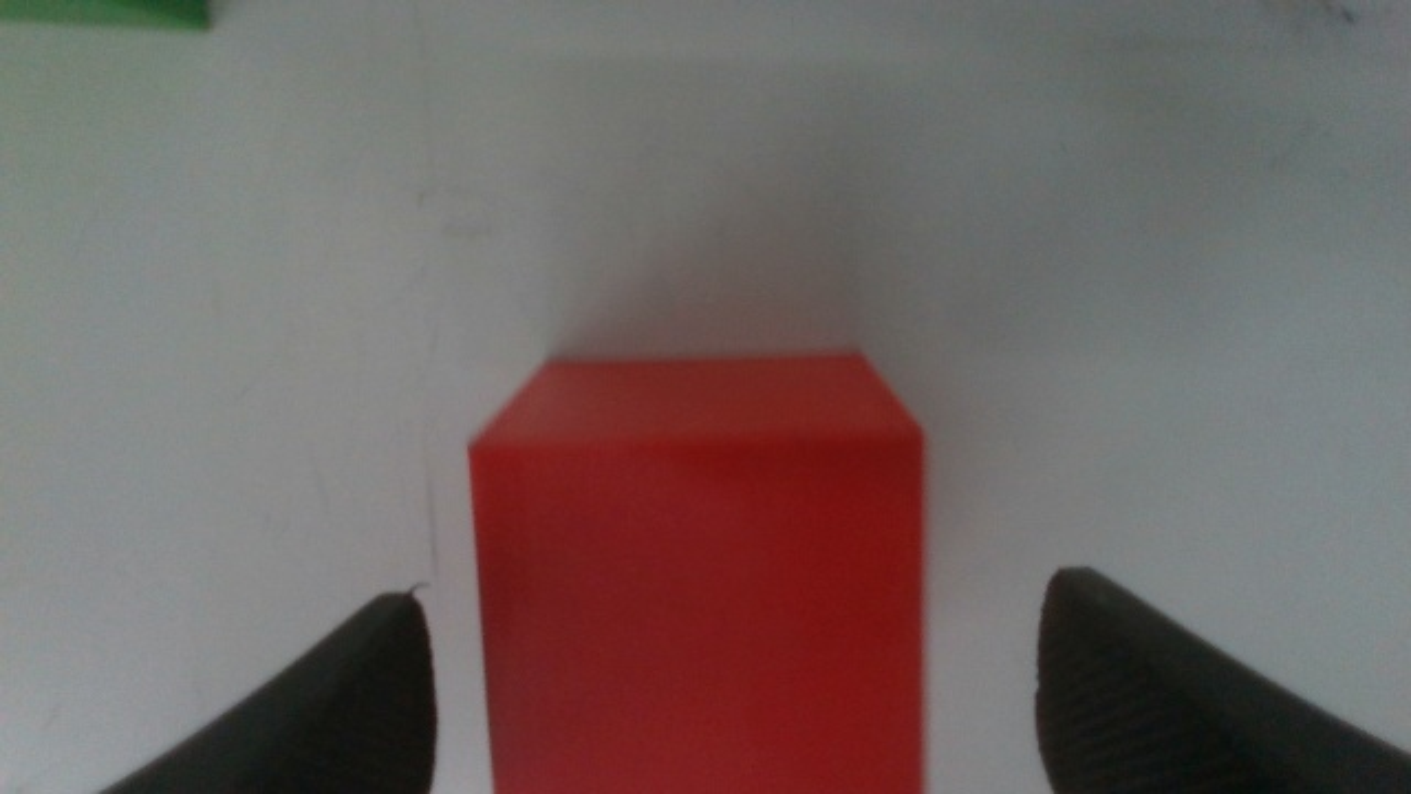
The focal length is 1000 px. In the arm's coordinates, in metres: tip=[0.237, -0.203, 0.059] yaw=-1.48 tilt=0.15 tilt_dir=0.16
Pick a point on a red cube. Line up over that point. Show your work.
Red cube: pixel (695, 576)
Going straight down, the gripper lands at: (747, 641)
Error right in the picture: about -0.006 m
Error up in the picture: about 0.010 m
Picture right, in the arm's axes = (cos(yaw), sin(yaw)) = (cos(-1.48), sin(-1.48)) = (0.091, -0.996)
Picture up, in the arm's axes = (-sin(yaw), cos(yaw)) = (0.996, 0.091)
Move = error right * picture right + error up * picture up = -0.006 * (0.091, -0.996) + 0.010 * (0.996, 0.091) = (0.009, 0.007) m
Goal = tip + move = (0.237, -0.203) + (0.009, 0.007) = (0.246, -0.196) m
Distance to move = sqrt(0.009^2 + 0.007^2) = 0.011 m
Lined up before the move (within 0.02 m)? 0.011 < 0.02, so yes
